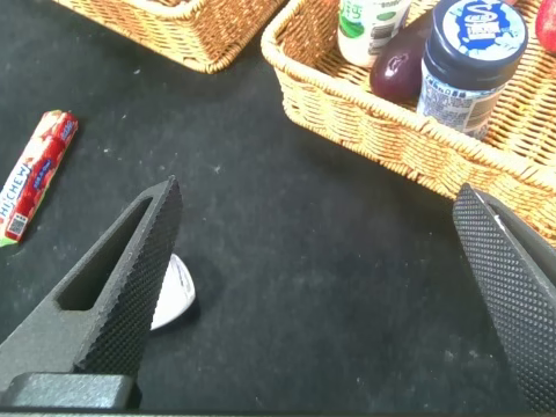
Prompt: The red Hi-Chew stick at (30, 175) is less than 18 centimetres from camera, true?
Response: No.

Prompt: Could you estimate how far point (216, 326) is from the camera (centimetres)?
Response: 25.5

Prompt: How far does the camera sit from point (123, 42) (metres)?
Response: 0.414

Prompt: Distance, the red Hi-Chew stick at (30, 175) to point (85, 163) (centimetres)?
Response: 4.5

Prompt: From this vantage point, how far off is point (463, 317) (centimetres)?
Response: 21.7

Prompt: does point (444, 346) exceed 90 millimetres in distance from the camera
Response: Yes.

